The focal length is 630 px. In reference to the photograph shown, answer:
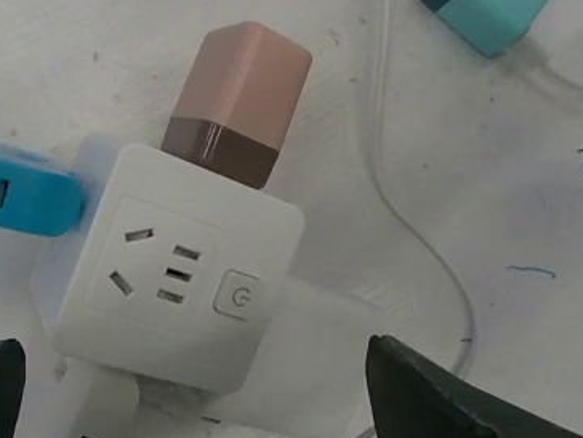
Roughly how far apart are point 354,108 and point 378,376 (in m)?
0.16

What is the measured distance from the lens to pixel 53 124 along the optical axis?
236mm

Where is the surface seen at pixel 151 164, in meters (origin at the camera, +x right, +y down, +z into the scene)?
(-0.036, -0.014, 0.159)

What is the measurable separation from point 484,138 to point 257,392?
0.16 m

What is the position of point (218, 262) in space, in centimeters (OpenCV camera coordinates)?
(-2.0, 1.2, 17.2)

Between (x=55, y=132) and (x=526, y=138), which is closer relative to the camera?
(x=55, y=132)

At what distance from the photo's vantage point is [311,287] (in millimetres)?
210

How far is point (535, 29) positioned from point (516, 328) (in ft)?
0.45

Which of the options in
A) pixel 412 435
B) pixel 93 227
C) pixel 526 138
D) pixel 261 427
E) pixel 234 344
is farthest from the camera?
pixel 526 138

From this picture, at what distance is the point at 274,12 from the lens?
0.27 meters

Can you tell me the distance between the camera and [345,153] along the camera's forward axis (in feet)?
0.88

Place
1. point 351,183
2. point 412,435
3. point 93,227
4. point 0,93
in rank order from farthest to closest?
1. point 351,183
2. point 0,93
3. point 93,227
4. point 412,435

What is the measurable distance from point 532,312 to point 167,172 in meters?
0.19

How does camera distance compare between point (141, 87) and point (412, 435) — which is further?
point (141, 87)

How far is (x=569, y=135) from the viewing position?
0.30 m

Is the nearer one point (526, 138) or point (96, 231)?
point (96, 231)

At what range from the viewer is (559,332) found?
11.27 inches

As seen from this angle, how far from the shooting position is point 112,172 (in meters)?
0.15

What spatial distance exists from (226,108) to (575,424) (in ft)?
0.70

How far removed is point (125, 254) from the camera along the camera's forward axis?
159 millimetres

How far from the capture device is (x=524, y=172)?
0.958 feet

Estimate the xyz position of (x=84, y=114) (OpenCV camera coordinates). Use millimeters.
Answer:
(-81, -41, 240)

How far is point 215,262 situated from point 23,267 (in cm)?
9.7
